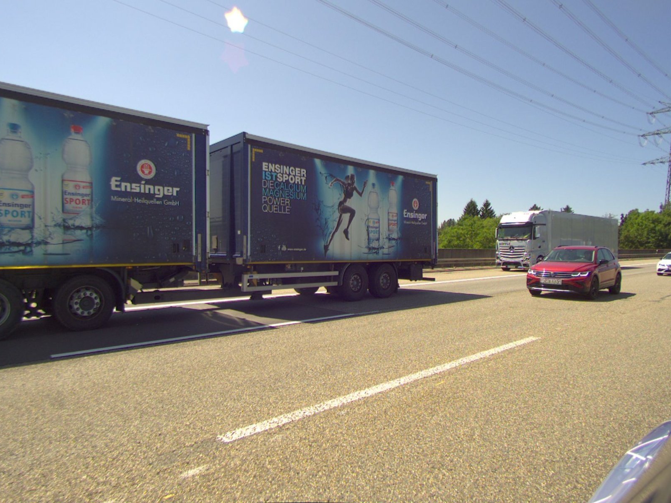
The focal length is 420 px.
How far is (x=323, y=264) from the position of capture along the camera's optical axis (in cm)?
1164

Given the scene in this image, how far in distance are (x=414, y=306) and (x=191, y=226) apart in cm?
582

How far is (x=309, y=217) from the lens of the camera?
10492 millimetres

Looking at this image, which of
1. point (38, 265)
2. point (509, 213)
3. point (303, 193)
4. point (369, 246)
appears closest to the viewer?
point (38, 265)

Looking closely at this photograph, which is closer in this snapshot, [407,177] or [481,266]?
[407,177]

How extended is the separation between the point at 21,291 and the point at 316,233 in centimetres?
630

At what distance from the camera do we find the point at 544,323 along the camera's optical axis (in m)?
8.58

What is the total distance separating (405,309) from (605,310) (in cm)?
481

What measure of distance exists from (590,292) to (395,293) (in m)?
5.70

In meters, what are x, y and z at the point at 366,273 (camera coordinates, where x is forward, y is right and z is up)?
(12.10, 0.88, -0.60)

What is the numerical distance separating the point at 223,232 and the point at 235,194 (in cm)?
100

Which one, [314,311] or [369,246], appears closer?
[314,311]

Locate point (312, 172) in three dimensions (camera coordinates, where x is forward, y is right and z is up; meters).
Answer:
(10.54, -0.59, 1.94)

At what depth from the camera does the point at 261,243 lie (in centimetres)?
951

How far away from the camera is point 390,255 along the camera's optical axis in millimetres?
12691

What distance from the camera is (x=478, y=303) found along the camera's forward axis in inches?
458

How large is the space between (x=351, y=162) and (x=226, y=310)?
5145mm

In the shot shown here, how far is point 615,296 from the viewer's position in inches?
551

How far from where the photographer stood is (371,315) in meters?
9.28

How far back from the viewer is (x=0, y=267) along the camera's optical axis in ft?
20.0

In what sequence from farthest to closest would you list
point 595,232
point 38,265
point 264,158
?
point 595,232 → point 264,158 → point 38,265

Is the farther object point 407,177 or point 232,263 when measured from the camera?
point 407,177

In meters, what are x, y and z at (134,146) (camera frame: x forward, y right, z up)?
(7.55, -3.78, 1.89)
